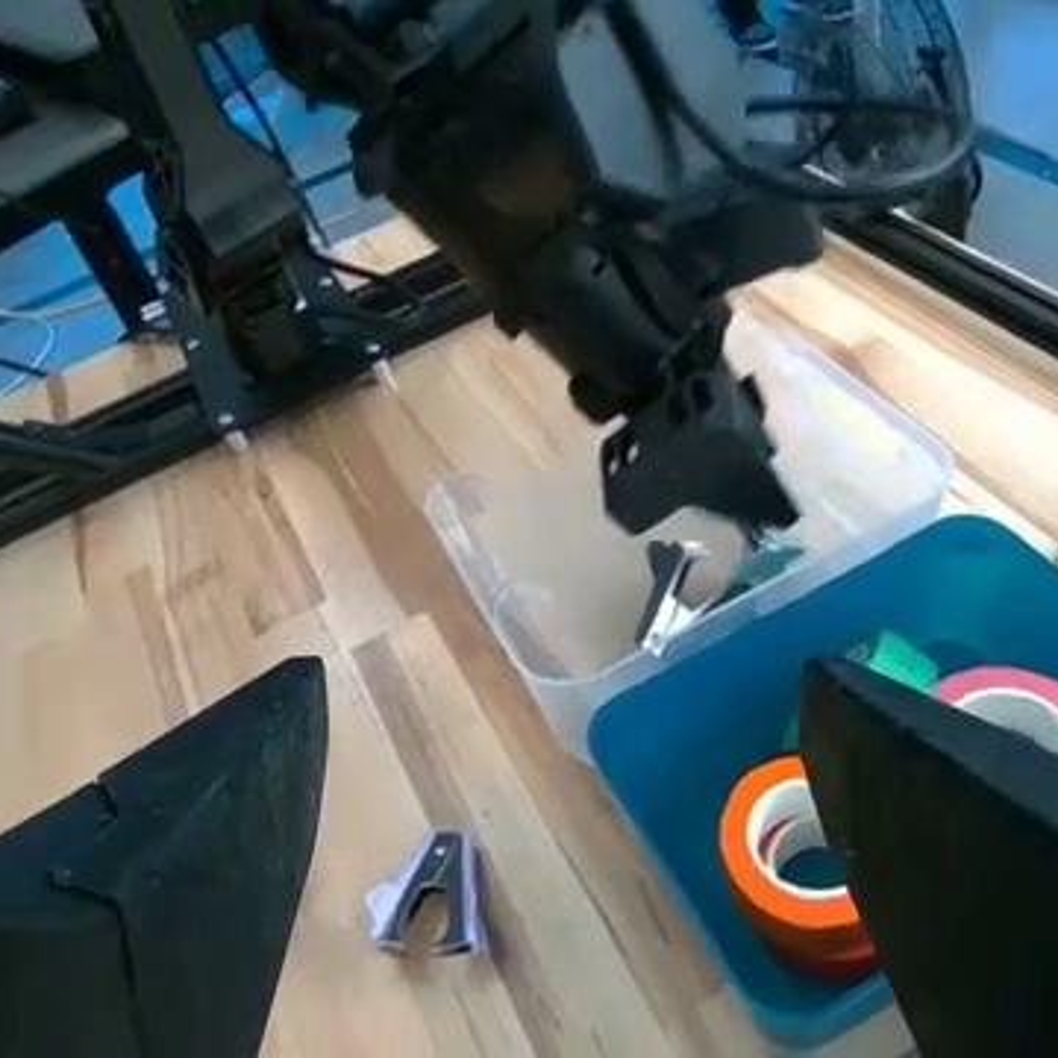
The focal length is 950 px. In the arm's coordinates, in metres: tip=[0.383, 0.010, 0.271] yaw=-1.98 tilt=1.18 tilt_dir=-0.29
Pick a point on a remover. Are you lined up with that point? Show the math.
Remover: pixel (680, 592)
Where the gripper would land if lowered vertically: below the image
Gap right in the image ≈ 0.007 m
Gap up in the image ≈ 0.233 m
Image right, in the arm's axes = (cos(yaw), sin(yaw)) = (cos(-1.98), sin(-1.98)) = (-0.398, -0.917)
Image up, in the arm's axes = (-sin(yaw), cos(yaw)) = (0.917, -0.398)
Move = gap right × image right + gap up × image up = 0.007 × (-0.398, -0.917) + 0.233 × (0.917, -0.398) = (0.211, -0.099) m
New position = tip + move = (0.383, 0.010) + (0.211, -0.099) = (0.594, -0.089) m
Length of the move = √(0.211² + (-0.099)²) = 0.233 m
Lined up (within 0.02 m)? 0.233 ≥ 0.02, so no
